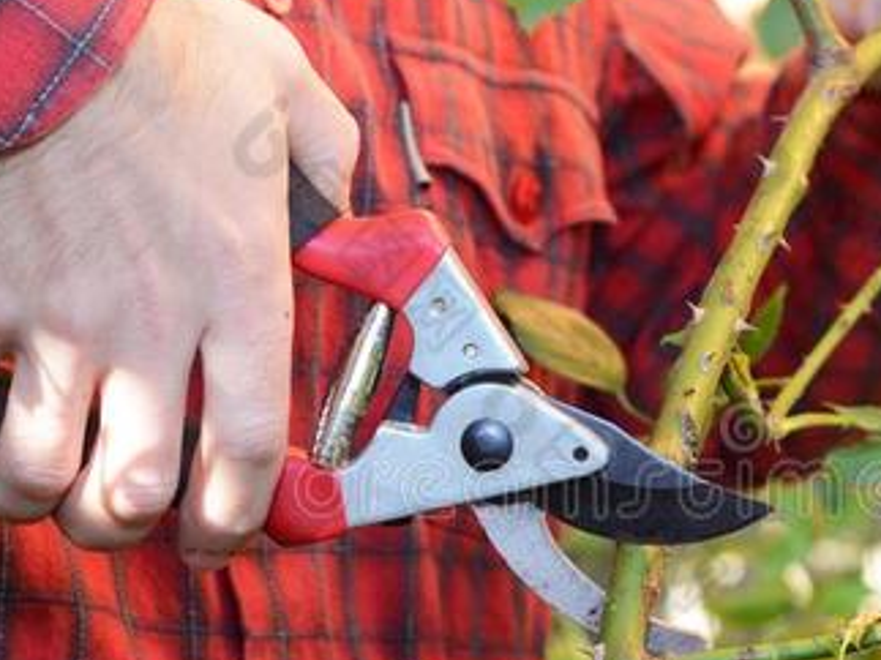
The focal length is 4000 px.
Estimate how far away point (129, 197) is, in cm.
86.5
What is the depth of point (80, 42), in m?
0.87
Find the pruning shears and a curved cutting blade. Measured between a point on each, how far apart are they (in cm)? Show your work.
Pruning shears: at (467, 424), depth ≈ 92.4 cm
Curved cutting blade: at (645, 497), depth ≈ 90.4 cm
Offset across the image ≈ 4.4 cm
Depth offset = 92.4 - 90.4 = 2.0 cm
Straight-line distance = √(offset across the image² + depth offset²) = √(4.4² + 2.0²) = 4.8 cm
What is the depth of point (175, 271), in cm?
86.8
